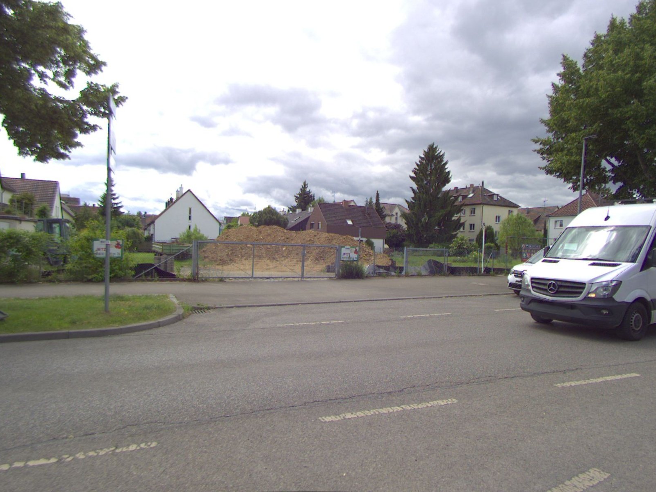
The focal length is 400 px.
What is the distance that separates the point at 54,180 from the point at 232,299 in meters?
58.3

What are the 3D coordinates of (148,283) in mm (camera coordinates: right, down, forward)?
(-5406, 1090, 11919)

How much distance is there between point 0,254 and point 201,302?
6.51 metres

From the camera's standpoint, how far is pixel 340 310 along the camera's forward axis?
9.47 m

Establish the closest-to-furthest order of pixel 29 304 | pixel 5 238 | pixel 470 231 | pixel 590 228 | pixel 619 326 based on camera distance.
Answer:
pixel 29 304
pixel 619 326
pixel 590 228
pixel 5 238
pixel 470 231

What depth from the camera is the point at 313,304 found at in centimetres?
1021

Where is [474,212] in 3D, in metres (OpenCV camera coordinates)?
(27.25, -6.03, 76.49)

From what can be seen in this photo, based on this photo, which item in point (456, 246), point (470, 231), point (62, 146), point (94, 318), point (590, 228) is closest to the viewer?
point (94, 318)

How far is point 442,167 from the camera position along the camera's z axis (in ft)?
241

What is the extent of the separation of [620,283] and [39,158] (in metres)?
12.3

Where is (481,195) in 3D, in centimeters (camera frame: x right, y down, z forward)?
(2866, -908, 7720)

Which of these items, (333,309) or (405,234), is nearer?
(333,309)

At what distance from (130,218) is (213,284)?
59.8 metres

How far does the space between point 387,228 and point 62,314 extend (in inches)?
2967

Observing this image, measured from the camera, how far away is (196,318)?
809 cm

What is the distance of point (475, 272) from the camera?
2035 cm

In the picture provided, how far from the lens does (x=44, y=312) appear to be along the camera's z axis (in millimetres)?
7131

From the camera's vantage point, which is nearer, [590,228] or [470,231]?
[590,228]

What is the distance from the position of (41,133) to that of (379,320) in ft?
25.0

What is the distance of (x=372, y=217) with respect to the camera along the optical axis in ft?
228

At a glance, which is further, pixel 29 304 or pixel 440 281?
pixel 440 281

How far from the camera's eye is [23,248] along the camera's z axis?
11.3m

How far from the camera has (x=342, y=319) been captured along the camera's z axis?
844 cm
